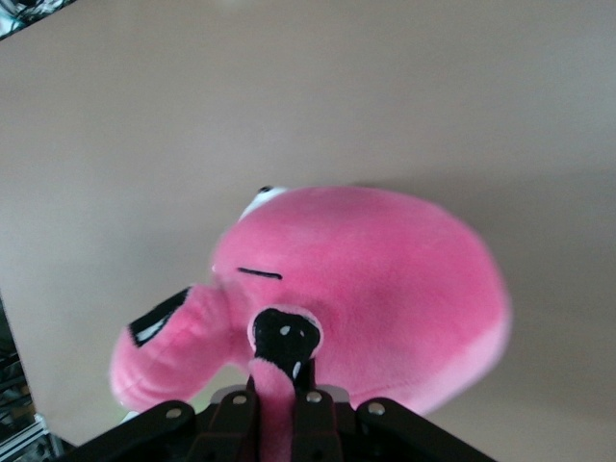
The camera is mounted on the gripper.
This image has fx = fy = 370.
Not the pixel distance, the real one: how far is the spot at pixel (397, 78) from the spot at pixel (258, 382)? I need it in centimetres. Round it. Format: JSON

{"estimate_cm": 44}

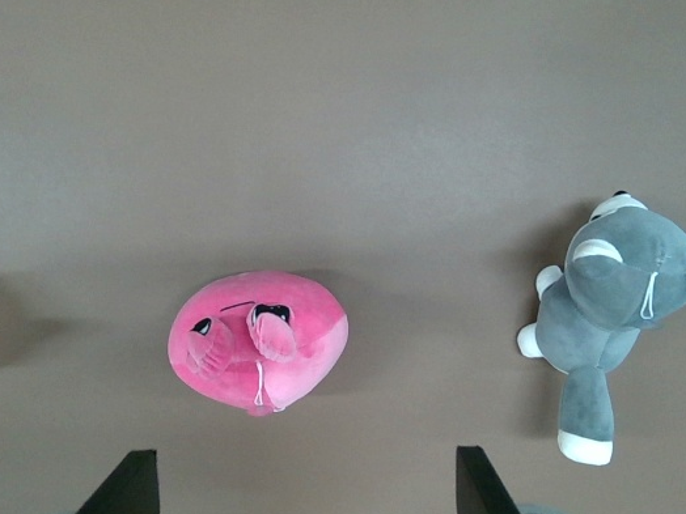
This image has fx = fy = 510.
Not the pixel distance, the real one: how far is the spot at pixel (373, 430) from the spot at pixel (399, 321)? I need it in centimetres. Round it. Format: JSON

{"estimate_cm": 14}

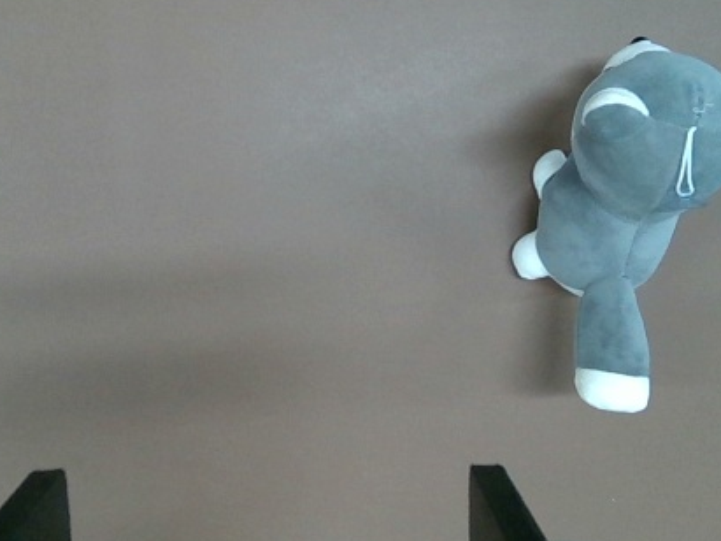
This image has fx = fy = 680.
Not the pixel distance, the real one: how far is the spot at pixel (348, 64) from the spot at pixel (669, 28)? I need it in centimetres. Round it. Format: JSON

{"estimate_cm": 28}

